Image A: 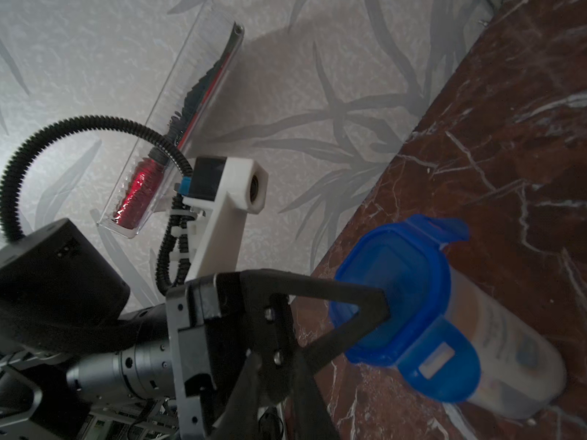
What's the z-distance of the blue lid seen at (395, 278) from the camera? Around 6.1 in.
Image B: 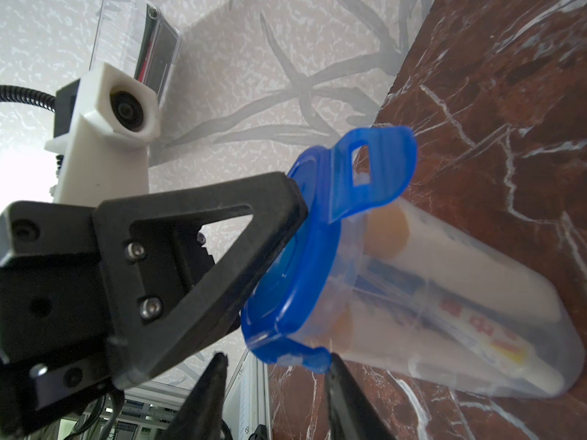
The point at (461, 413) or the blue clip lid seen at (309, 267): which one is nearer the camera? The closer one is the blue clip lid seen at (309, 267).
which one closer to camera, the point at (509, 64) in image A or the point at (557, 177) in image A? Pretty sure it's the point at (557, 177) in image A.
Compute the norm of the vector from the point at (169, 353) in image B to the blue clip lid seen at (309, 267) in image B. Straight line: 2.2 in.
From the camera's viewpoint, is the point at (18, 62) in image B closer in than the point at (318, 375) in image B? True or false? False.
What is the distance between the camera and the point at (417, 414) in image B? Maybe 7.2 in.
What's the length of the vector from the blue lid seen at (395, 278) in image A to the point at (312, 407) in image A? 4.1 in or so.
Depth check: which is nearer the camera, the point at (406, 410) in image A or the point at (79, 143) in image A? It looks like the point at (406, 410) in image A is nearer.
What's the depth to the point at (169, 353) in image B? The point at (169, 353) in image B sits about 3.2 in away.
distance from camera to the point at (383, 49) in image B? Approximately 17.0 in.
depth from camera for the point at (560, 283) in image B Approximately 5.6 in.
